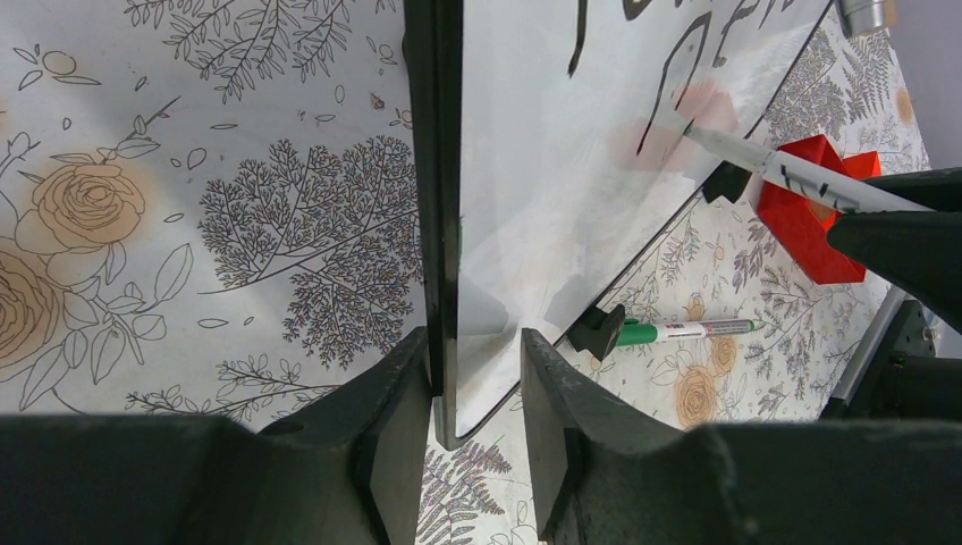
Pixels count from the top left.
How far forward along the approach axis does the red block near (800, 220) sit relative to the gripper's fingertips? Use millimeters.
165

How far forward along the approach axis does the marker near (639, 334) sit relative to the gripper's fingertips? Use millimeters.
63

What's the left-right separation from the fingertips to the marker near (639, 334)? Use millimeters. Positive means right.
+86

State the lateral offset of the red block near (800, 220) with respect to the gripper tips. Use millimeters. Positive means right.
+223

